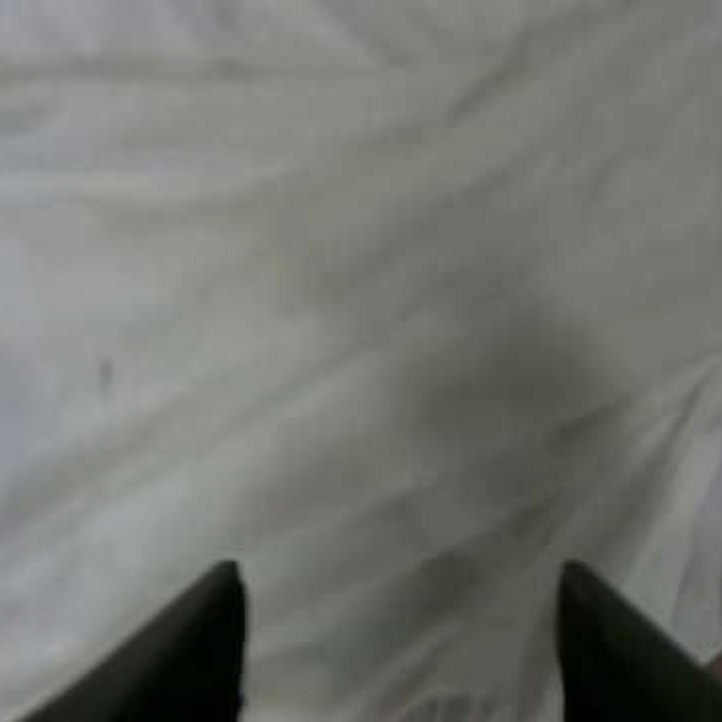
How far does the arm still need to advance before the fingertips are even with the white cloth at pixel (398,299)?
around 13.7 centimeters
